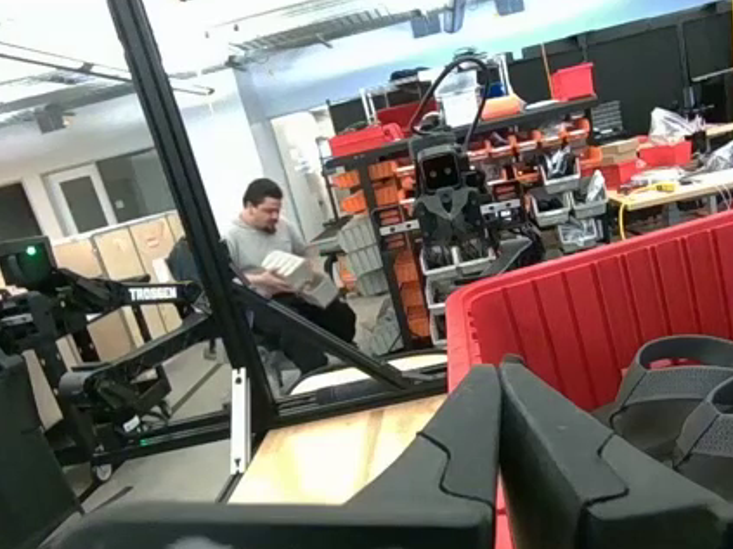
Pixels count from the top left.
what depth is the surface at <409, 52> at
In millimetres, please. Around 4965 millimetres
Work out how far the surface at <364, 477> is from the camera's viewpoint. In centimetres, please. Around 65.7 centimetres
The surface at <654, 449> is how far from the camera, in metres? Around 0.405 metres
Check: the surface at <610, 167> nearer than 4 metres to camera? Yes
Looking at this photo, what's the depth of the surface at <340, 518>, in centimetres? Around 3.4 centimetres
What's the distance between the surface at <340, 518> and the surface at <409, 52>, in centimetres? Around 532.8 centimetres
